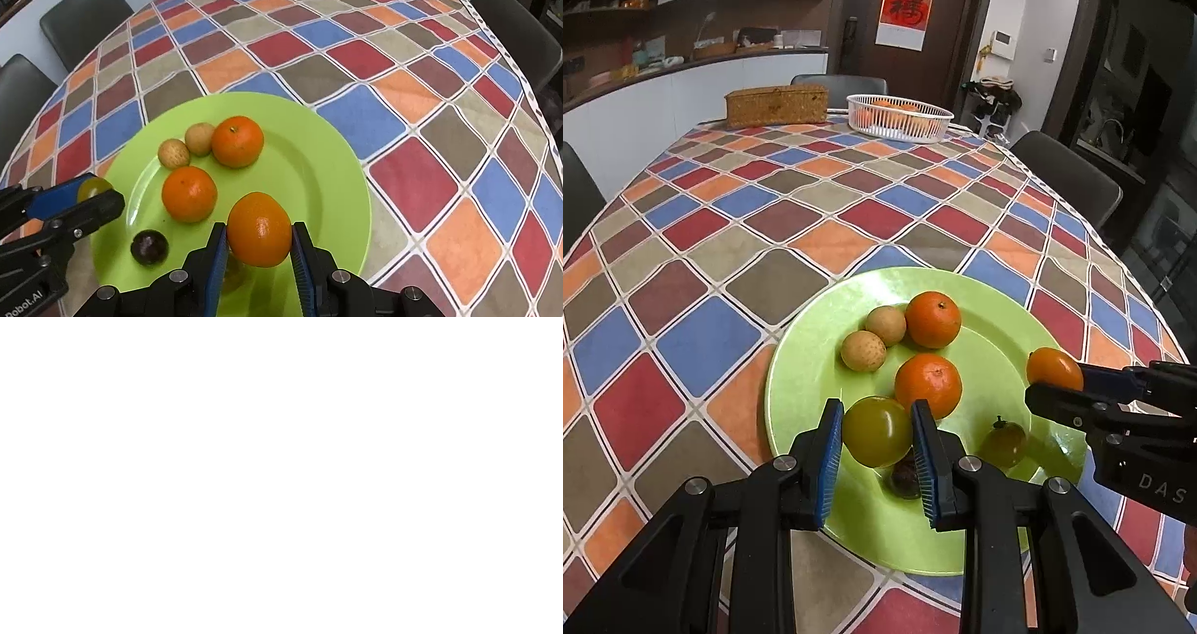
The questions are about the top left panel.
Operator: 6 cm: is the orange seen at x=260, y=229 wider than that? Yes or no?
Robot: No
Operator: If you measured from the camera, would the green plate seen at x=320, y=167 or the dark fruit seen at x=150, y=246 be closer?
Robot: That's the dark fruit.
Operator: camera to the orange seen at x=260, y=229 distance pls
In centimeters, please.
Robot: Its depth is about 10.6 cm.
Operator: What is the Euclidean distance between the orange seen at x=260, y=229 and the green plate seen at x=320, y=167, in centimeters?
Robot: The distance is about 9.3 cm.
